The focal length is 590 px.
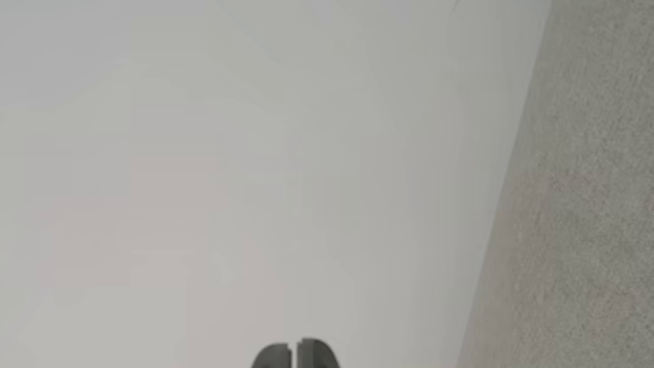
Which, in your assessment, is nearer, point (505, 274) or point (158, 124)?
point (505, 274)

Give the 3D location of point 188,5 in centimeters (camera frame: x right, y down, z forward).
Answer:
(-12.5, -15.8, 54.5)

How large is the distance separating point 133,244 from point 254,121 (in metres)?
0.18

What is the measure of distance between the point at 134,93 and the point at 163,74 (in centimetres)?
3.4

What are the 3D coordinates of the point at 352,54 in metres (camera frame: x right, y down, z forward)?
(0.022, -0.119, 0.577)

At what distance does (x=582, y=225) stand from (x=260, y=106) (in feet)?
1.20

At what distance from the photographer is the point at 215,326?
67.0 centimetres

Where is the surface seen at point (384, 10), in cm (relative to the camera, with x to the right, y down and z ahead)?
(5.0, -15.5, 56.3)

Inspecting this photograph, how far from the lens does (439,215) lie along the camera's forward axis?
64.8cm

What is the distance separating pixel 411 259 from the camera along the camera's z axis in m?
0.67

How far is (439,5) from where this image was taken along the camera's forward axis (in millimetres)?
562

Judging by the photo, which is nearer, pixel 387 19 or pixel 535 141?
pixel 535 141

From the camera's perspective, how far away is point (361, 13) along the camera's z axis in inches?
22.19

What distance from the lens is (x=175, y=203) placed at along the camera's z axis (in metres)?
0.61

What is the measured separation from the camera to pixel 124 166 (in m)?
0.59

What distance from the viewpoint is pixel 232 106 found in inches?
22.98

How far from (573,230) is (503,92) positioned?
32.1cm

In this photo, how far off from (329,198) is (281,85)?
0.13 m

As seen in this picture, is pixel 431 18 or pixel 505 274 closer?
pixel 505 274

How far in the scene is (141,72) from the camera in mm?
561

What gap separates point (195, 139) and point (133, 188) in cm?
8.2
